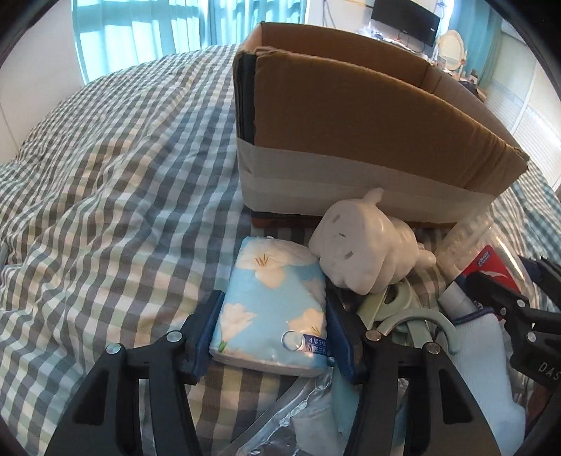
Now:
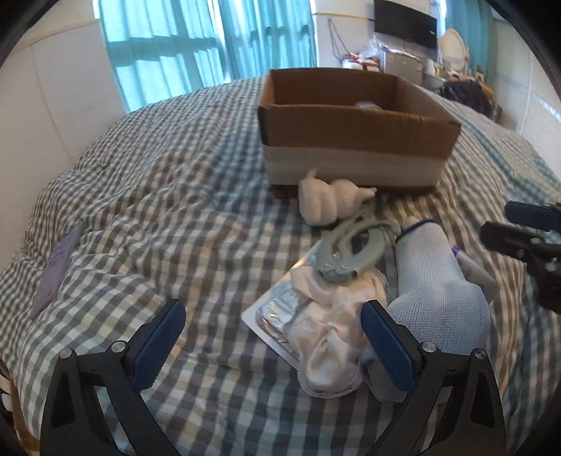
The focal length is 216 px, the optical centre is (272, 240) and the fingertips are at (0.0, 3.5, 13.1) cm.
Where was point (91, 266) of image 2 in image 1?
[6, 335]
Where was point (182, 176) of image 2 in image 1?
[111, 182]
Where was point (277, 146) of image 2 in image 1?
[264, 146]
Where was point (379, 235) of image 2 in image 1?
[425, 336]
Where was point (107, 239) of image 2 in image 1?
[21, 287]
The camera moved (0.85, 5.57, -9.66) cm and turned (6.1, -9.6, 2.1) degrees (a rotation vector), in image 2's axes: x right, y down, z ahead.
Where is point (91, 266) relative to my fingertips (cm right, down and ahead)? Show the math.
Same point in image 1: (6, 335)
Lens distortion: too large to triangulate
Depth ≈ 16.5 cm
Right of the camera ≈ -18.8 cm
Down from the camera ≈ 2.8 cm
Offset = (right, down, depth) − fingertips = (-18.8, 2.8, 16.5) − (0.0, 3.5, 13.1) = (-18.8, -0.7, 3.4) cm
Is that point where the fingertips would close? no
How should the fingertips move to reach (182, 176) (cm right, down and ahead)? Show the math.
Same point in image 1: (111, 182)
Lens distortion: noticeable, but triangulation still works here
With the camera's turn undone = (111, 182) rotated by (-6.1, 9.6, -2.1) degrees = (163, 215)
Parallax in y = 215 − 176 = 39 px
Pixels from centre = 215 − 240 = -25 px
Depth = (focal length × move down − pixels from centre × move ahead) ÷ parallax = (216 × 5.57 − (-25) × (-9.66)) ÷ 39 = (1203.12 − 241.5) ÷ 39 = 961.62 ÷ 39 = 24.7 cm
Right of the camera ≈ -11.2 cm
Down from the camera ≈ -8.0 cm
Offset = (right, down, depth) − fingertips = (-11.2, -8.0, 24.7) − (0.0, 3.5, 13.1) = (-11.2, -11.5, 11.6) cm
Is that point where the fingertips would close? no
